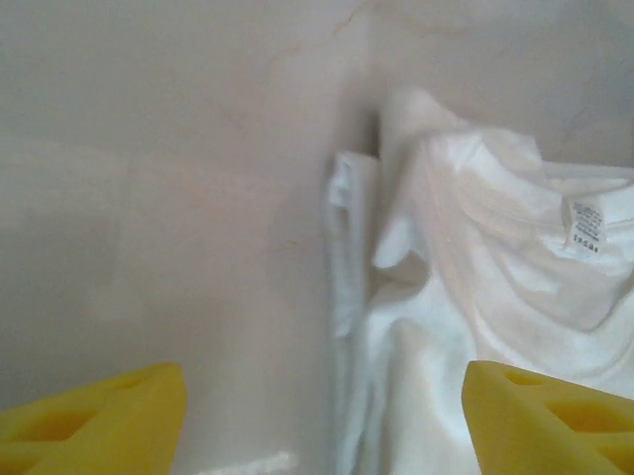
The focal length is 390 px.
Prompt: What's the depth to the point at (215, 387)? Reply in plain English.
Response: Estimated at 12.6 centimeters.

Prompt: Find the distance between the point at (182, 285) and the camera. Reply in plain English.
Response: 12.2 centimeters from the camera.

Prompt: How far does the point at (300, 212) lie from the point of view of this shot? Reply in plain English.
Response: It's about 14.6 centimeters away.

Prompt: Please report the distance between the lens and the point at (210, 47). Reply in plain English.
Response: 12.9 centimeters, roughly.

